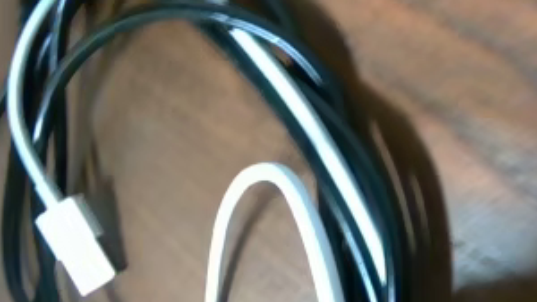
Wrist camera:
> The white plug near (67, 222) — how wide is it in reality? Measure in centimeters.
1.4 cm
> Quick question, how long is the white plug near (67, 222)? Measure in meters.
0.025 m
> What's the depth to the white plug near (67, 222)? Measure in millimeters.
161 mm
